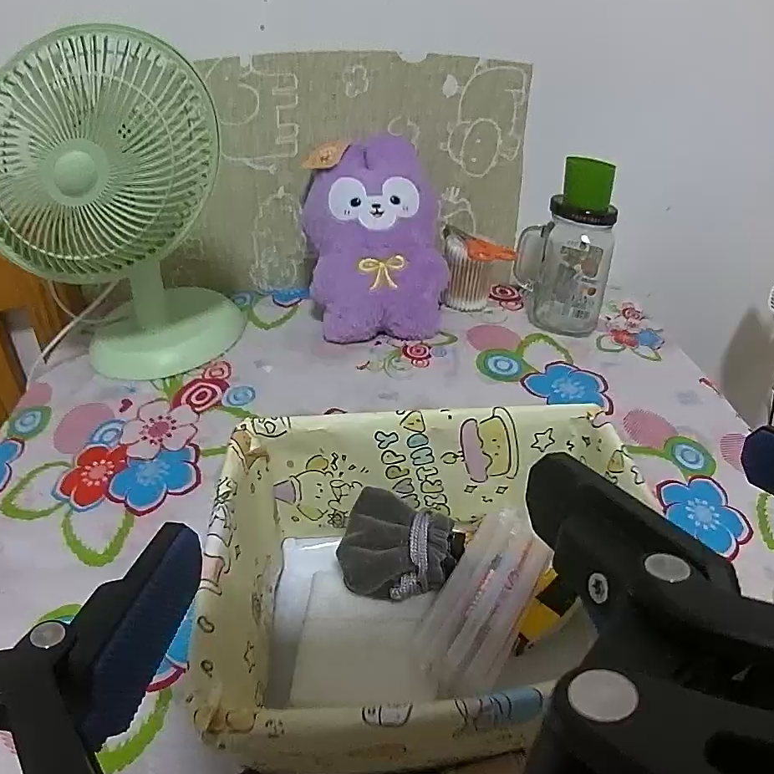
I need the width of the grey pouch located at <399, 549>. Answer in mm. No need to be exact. approximately 55 millimetres
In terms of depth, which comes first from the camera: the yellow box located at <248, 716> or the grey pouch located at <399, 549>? the yellow box
